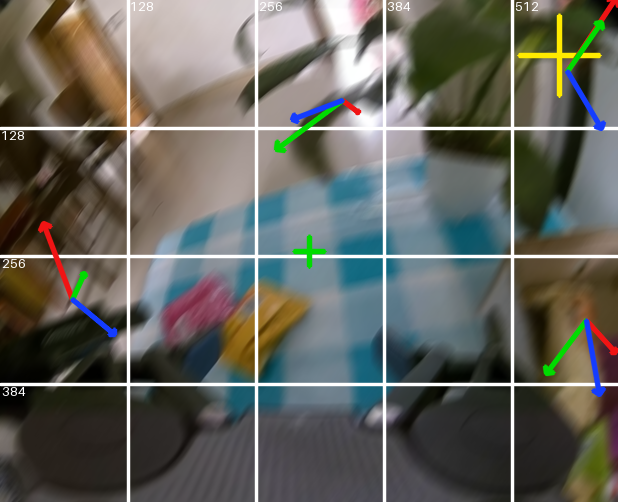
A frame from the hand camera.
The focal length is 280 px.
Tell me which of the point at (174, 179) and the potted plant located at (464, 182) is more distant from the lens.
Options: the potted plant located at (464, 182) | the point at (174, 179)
the point at (174, 179)
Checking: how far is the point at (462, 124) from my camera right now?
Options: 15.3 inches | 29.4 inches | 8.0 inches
8.0 inches
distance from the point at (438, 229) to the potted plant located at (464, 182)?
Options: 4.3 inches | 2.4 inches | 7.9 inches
2.4 inches
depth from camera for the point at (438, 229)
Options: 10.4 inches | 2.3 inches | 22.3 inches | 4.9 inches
10.4 inches
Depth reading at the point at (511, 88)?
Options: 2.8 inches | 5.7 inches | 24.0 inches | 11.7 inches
5.7 inches
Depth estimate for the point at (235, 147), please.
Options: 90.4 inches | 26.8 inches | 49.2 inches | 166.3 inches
49.2 inches
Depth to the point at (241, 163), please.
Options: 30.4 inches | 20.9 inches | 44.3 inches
44.3 inches
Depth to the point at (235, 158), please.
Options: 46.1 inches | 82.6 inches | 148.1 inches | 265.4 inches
46.1 inches
